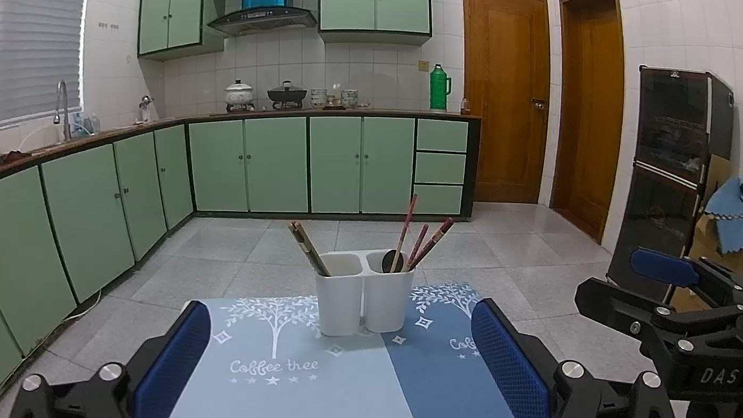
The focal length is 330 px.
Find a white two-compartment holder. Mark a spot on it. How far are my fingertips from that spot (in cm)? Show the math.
Where the fingertips would meet: pixel (339, 293), depth ≈ 13.1 cm
White two-compartment holder: pixel (356, 287), depth ≈ 46.8 cm
Forward = object depth − fingertip depth = 46.8 − 13.1 = 33.7 cm
Right of the fingertips ≈ 2.4 cm
Down from the fingertips ≈ 8.1 cm
Distance = √(forward² + right² + down²) = √(33.7² + 2.4² + 8.1²) = 34.7 cm
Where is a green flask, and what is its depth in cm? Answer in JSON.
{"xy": [439, 81], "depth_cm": 205.3}
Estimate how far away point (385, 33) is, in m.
2.043
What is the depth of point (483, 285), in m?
1.530
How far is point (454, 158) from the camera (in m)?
2.166
